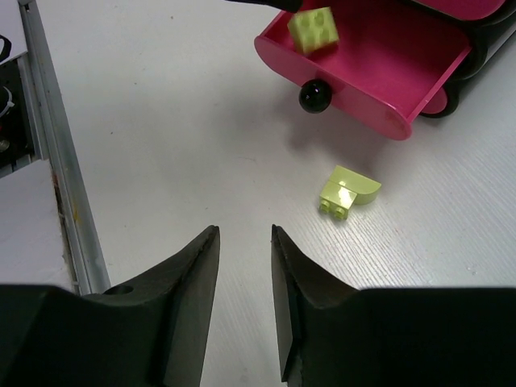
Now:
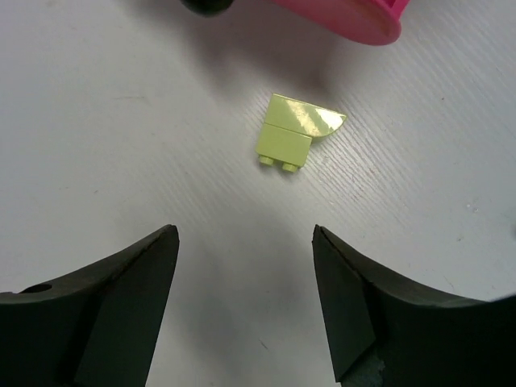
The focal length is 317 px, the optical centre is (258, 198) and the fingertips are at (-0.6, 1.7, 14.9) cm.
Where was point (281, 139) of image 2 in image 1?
[337, 190]
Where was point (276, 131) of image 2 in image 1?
[335, 185]
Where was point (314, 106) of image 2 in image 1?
[362, 176]
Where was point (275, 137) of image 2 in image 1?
[333, 189]
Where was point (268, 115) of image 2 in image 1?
[330, 177]
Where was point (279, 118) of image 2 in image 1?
[337, 179]
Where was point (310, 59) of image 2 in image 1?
[363, 153]
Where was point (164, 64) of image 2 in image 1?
[272, 143]
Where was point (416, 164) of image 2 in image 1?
[429, 232]
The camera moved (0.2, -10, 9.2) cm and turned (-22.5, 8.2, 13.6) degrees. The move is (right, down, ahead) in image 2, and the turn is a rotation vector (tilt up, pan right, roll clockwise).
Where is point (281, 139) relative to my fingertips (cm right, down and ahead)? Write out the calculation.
In image 1: (337, 190)
Lens distortion: small
Without the rotation = (337, 190) rotated by (22.5, -8.2, -13.6) degrees = (276, 45)
Parallax in y = 45 - 139 = -94 px
Pixels from centre = 45 - 198 = -153 px
Depth = (focal length × move down - pixels from centre × move ahead) / parallax = (317 × (-10) - (-153) × 9.2) / (-94) = (-3170 - (-1407.6)) / (-94) = -1762.4 / (-94) = 18.7 cm
Right of the camera = (x - centre x) × depth / focal length = (281 - 258) × 18.7 / 317 = 1.4 cm
Down from the camera = (y - centre y) × depth / focal length = (139 - 198) × 18.7 / 317 = -3.5 cm
Offset = (right, down, depth) - fingertips = (1.4, -3.5, 18.7) - (-0.6, 1.7, 14.9) = (2.0, -5.2, 3.8) cm
Would the fingertips close on that exact spot? no
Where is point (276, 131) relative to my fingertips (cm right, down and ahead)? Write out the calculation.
In image 1: (335, 185)
Lens distortion: small
Without the rotation = (335, 185) rotated by (22.5, -8.2, -13.6) degrees = (273, 40)
Parallax in y = 40 - 131 = -91 px
Pixels from centre = 40 - 198 = -158 px
Depth = (focal length × move down - pixels from centre × move ahead) / parallax = (317 × (-10) - (-158) × 9.2) / (-91) = (-3170 - (-1453.6)) / (-91) = -1716.4 / (-91) = 18.9 cm
Right of the camera = (x - centre x) × depth / focal length = (276 - 258) × 18.9 / 317 = 1.1 cm
Down from the camera = (y - centre y) × depth / focal length = (131 - 198) × 18.9 / 317 = -4.0 cm
Offset = (right, down, depth) - fingertips = (1.1, -4.0, 18.9) - (-0.6, 1.7, 14.9) = (1.7, -5.7, 4.0) cm
Would the fingertips close on that exact spot? no
